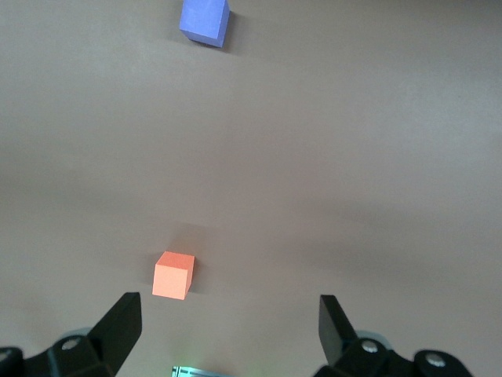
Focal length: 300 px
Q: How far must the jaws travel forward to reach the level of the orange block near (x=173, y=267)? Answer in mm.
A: 380 mm along the approach axis.
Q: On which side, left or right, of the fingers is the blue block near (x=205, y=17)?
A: It's left for the blue block near (x=205, y=17).
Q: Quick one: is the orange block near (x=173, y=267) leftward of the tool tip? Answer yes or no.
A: yes
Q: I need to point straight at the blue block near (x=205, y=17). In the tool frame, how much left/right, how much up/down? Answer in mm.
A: The gripper should go 57 mm left and 280 mm up.
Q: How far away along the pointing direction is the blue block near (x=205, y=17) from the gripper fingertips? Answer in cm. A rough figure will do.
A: The blue block near (x=205, y=17) is 32 cm ahead.
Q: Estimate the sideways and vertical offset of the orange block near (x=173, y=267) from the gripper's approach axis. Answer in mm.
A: You'd move 131 mm left and 127 mm down.
